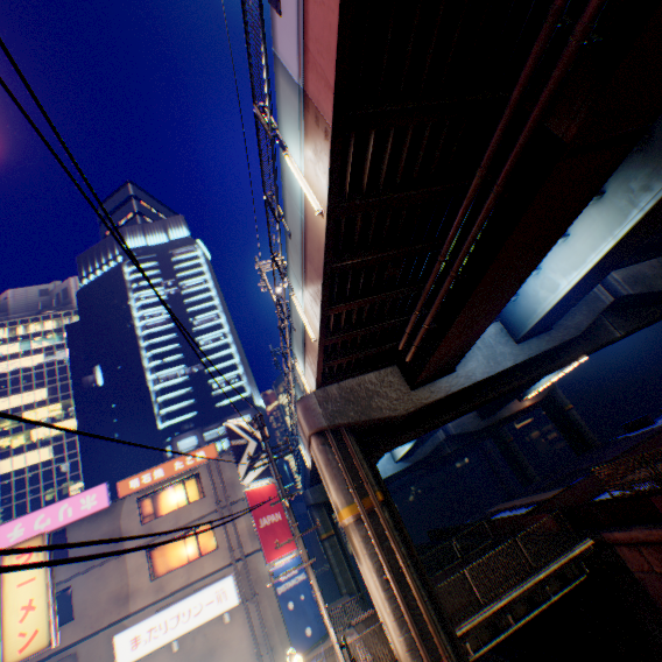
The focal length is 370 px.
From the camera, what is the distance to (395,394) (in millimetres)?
14638

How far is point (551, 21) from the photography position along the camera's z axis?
16.3ft

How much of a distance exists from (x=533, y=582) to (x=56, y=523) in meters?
24.7

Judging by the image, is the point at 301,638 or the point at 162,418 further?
the point at 162,418

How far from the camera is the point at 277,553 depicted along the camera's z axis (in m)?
23.2

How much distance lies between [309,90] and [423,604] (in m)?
13.9

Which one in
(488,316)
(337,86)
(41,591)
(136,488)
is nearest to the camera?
(337,86)

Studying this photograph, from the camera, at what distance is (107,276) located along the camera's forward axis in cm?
6518

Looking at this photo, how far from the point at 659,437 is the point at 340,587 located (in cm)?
2768

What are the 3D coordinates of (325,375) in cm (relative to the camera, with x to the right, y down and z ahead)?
(-18, 176, 1478)

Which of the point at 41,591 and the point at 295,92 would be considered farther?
the point at 41,591

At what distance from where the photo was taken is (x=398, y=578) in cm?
1219

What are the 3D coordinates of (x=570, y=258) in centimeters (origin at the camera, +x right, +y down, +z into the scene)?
(813, -247, 1224)

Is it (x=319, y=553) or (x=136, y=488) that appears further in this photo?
(x=319, y=553)

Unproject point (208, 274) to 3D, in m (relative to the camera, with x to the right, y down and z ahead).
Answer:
(-21.60, -10.06, 66.65)

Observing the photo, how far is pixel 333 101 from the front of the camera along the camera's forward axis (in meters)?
5.19

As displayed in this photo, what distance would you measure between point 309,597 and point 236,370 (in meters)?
38.7

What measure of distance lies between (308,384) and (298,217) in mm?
8854

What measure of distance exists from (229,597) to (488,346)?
63.0 ft

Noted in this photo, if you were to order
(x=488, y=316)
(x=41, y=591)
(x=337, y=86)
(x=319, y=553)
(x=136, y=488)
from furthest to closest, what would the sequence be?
(x=319, y=553) > (x=136, y=488) > (x=41, y=591) > (x=488, y=316) > (x=337, y=86)

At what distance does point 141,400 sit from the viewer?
180ft

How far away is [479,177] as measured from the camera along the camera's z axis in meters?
7.19

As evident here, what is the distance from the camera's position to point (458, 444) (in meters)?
41.4
